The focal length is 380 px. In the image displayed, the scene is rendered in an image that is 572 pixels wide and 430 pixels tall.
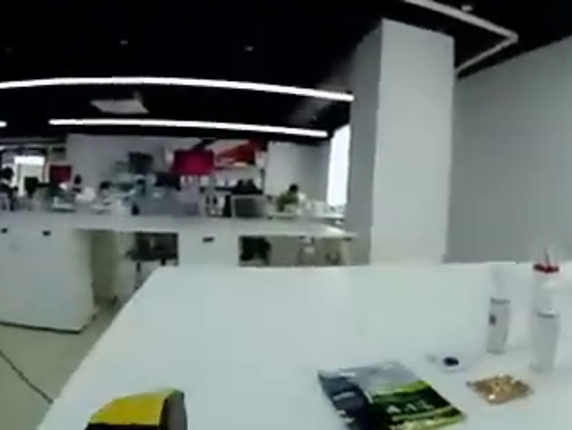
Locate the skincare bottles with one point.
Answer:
(538, 306)

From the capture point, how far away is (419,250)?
115.34 inches

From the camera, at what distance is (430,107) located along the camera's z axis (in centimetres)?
290.1

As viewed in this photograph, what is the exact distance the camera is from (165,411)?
0.10 meters

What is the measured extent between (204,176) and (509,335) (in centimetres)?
476.3

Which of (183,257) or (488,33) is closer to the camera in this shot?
(183,257)

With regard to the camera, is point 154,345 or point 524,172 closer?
point 154,345

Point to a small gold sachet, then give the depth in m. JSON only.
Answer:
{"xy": [502, 389], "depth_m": 0.361}

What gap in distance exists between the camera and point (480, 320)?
630mm

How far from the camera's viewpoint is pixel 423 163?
2908mm

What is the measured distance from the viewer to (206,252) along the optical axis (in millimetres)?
2445

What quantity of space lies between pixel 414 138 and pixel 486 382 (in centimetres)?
275.5

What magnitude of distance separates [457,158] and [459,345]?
3.78 meters

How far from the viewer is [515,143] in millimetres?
2920

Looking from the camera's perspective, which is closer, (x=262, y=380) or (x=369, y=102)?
(x=262, y=380)

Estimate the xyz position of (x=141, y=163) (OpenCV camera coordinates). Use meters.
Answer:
(-2.203, -0.744, 5.420)

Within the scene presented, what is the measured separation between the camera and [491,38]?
294.1 cm

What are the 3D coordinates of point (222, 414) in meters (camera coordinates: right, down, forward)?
(-0.075, 0.199, 0.351)

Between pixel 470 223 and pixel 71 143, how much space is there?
5830 mm
